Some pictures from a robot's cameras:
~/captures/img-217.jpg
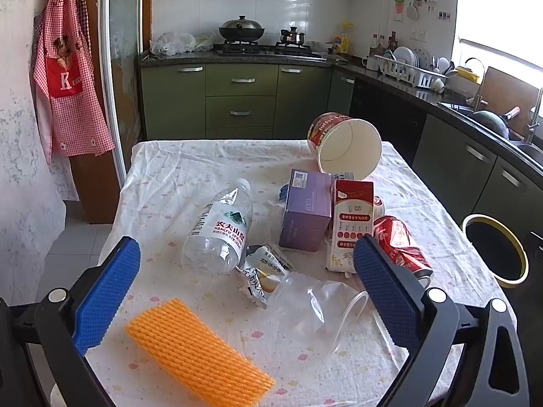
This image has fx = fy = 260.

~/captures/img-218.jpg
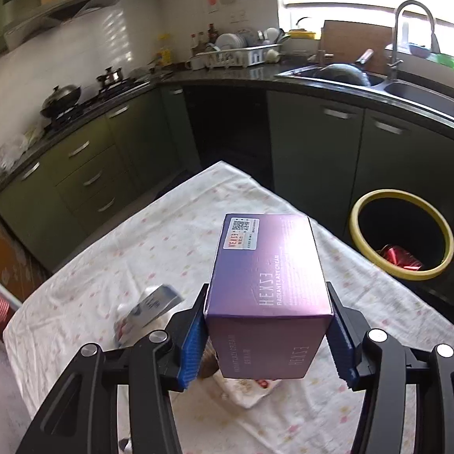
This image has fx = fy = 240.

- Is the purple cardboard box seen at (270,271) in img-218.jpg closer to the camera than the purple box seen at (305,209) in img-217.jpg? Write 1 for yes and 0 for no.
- 1
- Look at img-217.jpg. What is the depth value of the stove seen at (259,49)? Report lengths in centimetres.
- roughly 171.0 centimetres
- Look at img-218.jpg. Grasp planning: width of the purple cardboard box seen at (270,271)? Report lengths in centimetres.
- roughly 4.9 centimetres
